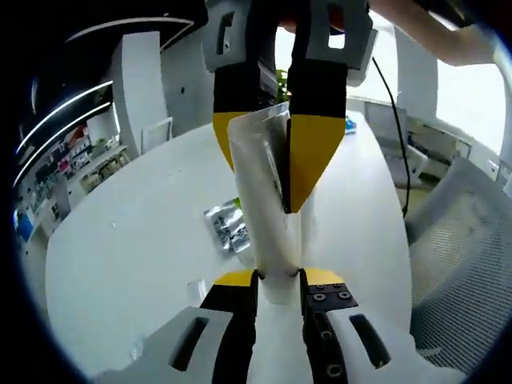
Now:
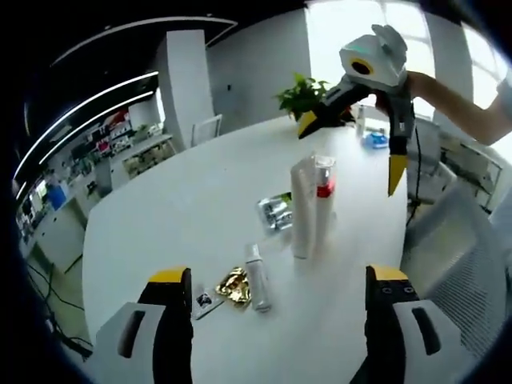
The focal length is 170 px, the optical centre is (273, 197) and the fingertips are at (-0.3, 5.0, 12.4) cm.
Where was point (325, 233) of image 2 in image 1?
[306, 246]
